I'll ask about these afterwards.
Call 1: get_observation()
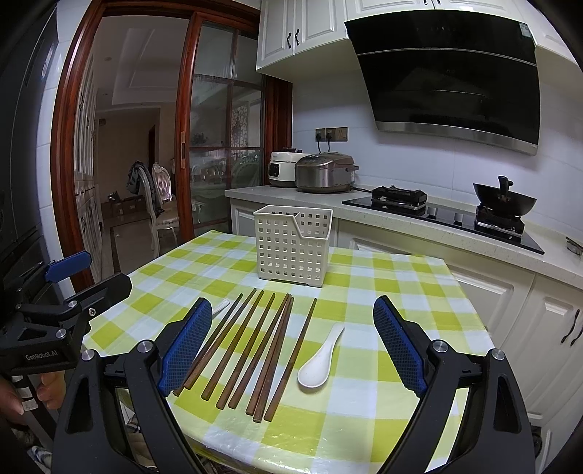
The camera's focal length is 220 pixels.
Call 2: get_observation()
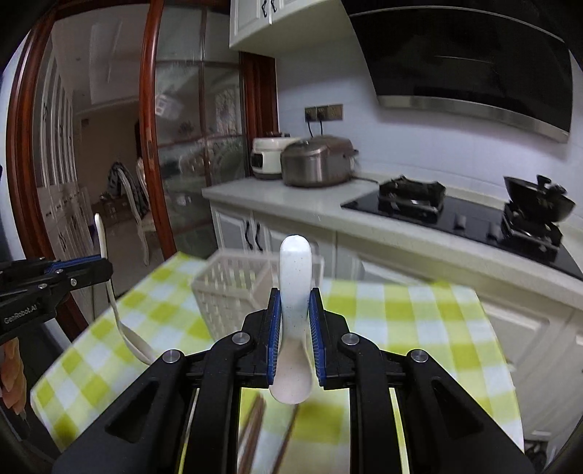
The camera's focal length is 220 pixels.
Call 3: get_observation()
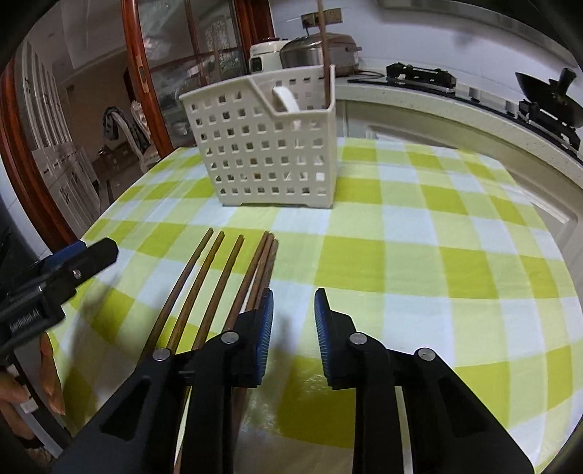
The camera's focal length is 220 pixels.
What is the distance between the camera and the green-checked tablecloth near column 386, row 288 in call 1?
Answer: 44.7 centimetres.
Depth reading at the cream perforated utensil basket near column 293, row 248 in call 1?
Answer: 44.2 centimetres.
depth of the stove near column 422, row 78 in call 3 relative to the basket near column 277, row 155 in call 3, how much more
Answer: 24.6 centimetres.
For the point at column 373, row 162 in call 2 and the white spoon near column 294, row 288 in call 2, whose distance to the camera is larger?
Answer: The point at column 373, row 162 in call 2.
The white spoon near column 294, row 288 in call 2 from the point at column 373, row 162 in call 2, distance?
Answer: 108.1 centimetres.
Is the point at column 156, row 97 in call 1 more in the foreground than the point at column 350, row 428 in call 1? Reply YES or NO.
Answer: NO.
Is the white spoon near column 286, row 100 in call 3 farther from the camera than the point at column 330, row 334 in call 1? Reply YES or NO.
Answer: NO.
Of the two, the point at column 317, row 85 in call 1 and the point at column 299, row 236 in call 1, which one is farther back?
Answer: The point at column 317, row 85 in call 1.
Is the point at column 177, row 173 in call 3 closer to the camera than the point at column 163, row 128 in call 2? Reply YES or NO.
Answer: YES.
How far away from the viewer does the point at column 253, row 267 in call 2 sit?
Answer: 30.5 centimetres.
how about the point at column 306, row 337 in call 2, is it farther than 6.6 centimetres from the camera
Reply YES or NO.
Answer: YES.
